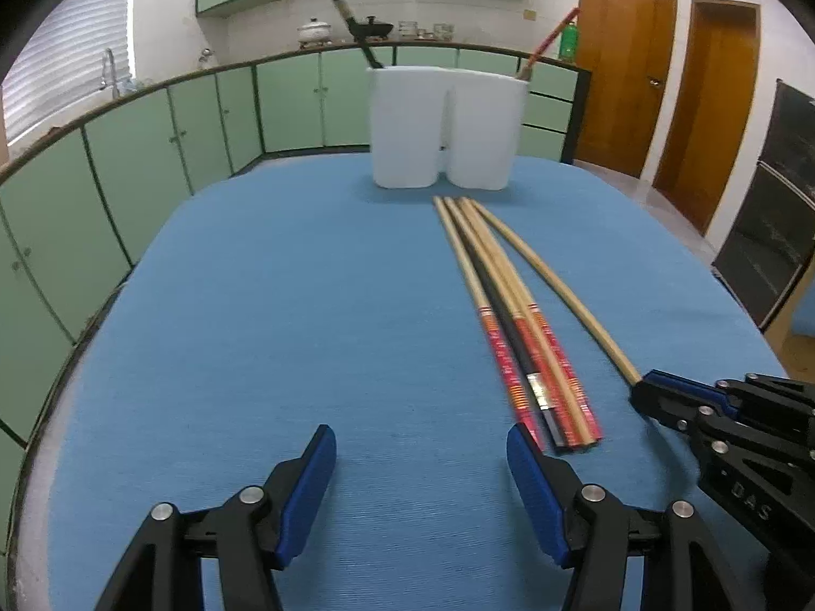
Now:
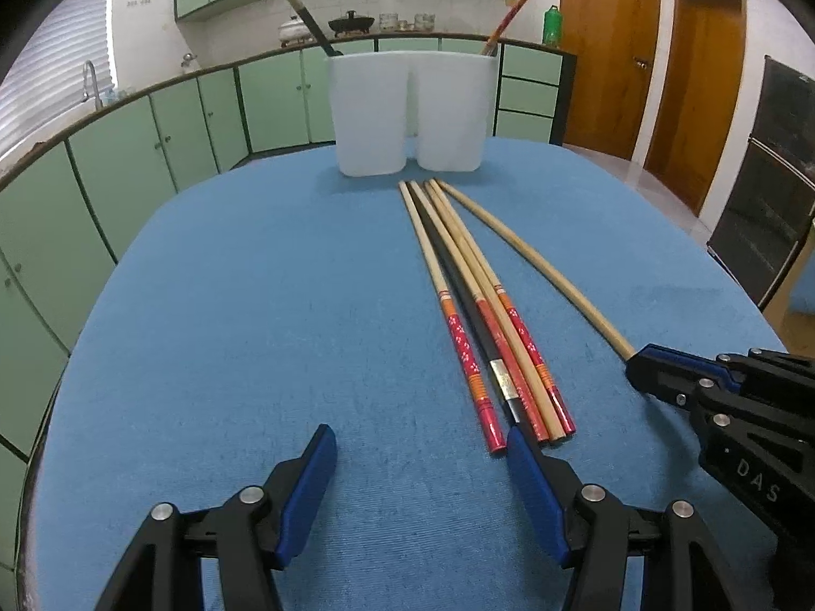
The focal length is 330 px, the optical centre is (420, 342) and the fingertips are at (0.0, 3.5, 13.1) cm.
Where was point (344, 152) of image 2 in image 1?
[380, 164]
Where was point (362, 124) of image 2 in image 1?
[400, 137]
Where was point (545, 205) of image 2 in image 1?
[567, 228]
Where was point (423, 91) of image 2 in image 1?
[459, 109]
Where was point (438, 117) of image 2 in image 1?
[472, 136]
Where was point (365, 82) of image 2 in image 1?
[405, 97]
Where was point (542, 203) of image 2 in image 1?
[564, 225]
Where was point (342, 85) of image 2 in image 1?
[383, 98]
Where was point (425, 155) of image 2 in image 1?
[456, 172]
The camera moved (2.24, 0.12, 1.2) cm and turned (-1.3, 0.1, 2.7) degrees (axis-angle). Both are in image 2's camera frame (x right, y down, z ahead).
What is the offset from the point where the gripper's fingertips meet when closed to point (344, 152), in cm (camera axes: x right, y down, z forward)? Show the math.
Same point in image 1: (380, 164)
Lens distortion: too large to triangulate
Depth: about 26.1 cm
Right of the camera: about -7.0 cm
Down from the camera: about -17.5 cm
From the fingertips = (right, down, depth) - fingertips = (-7.0, -17.5, 26.1) - (0.0, 3.5, 13.1) = (-7.0, -21.0, 13.0) cm
Is that point where the fingertips would close? no
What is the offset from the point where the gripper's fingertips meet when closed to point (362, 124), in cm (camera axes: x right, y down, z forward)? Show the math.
Same point in image 1: (400, 137)
Lens distortion: too large to triangulate
Depth: about 23.6 cm
Right of the camera: about -5.0 cm
Down from the camera: about -18.9 cm
From the fingertips = (right, down, depth) - fingertips = (-5.0, -18.9, 23.6) - (0.0, 3.5, 13.1) = (-5.0, -22.4, 10.5) cm
Is that point where the fingertips would close? no
